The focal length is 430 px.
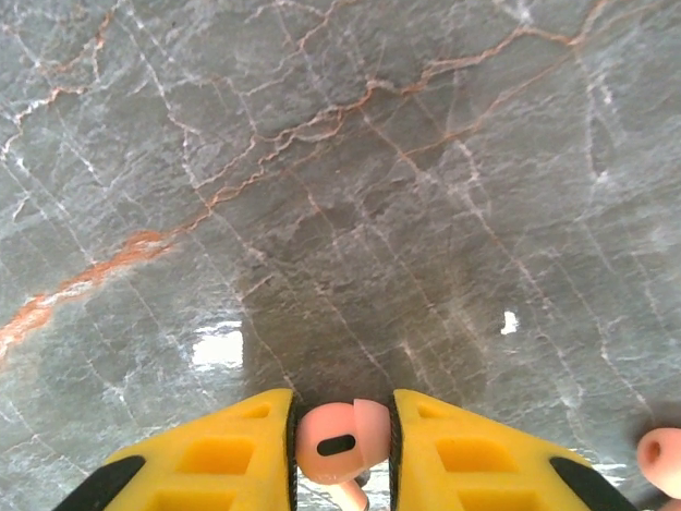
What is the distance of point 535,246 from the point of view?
0.079 metres

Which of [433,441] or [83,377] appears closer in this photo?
[433,441]

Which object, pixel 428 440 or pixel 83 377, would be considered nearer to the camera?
pixel 428 440

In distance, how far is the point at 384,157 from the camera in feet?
0.250

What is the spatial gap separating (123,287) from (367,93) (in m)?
0.064

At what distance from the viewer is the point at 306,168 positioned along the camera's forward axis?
0.078 m

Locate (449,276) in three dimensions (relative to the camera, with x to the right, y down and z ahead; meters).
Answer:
(0.021, 0.004, 0.082)

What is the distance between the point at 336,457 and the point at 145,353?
0.047 meters

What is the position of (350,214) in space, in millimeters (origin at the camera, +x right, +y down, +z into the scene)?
(2, -8, 80)

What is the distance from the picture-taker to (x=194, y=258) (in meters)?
0.086

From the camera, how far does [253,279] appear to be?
0.087 m

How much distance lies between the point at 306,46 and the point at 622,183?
60mm

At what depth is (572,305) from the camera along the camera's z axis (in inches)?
3.22

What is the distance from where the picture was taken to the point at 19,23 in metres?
0.075

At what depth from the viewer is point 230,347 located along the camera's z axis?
0.092 metres

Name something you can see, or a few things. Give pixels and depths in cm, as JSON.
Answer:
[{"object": "coral-pink earbud", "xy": [339, 443], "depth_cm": 8.5}]

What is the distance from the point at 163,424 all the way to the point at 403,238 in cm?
7.2
